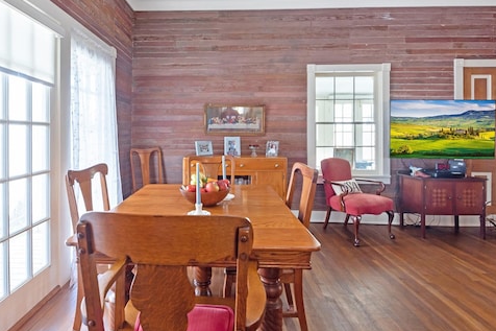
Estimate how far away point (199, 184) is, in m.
1.613
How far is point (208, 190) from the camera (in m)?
1.764
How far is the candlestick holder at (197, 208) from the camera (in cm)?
160.1
